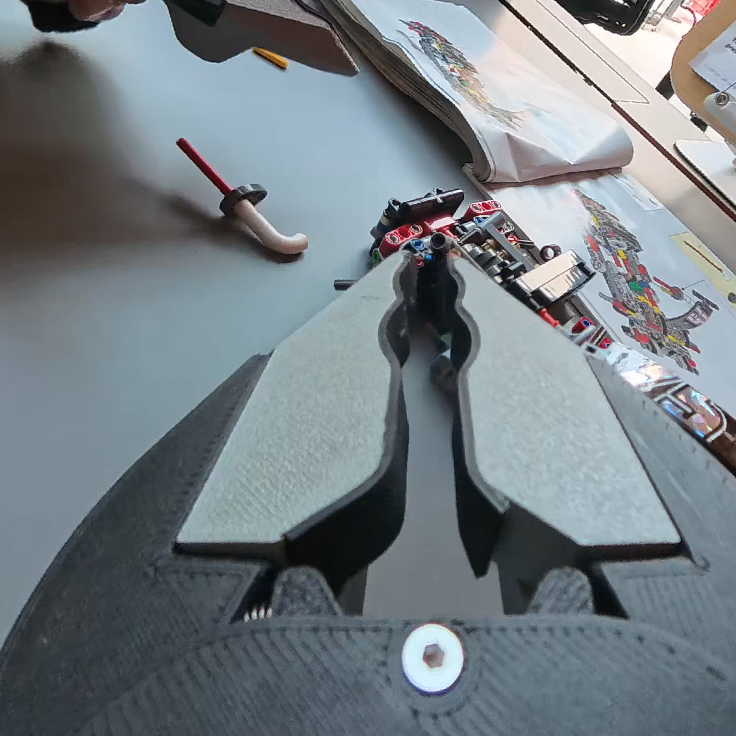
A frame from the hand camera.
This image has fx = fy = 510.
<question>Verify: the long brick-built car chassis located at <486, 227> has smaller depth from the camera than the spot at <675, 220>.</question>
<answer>Yes.</answer>
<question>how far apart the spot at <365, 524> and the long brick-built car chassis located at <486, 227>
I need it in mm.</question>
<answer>190 millimetres.</answer>
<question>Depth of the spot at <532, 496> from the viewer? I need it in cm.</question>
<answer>7.0 centimetres.</answer>
